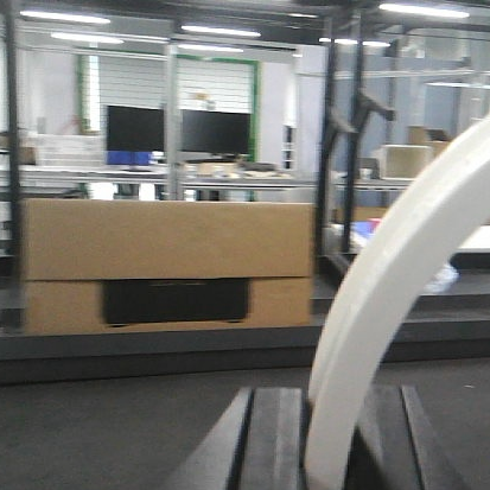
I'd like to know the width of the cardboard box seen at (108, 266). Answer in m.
0.207 m.
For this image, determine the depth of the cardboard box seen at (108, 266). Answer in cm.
92.3 cm.
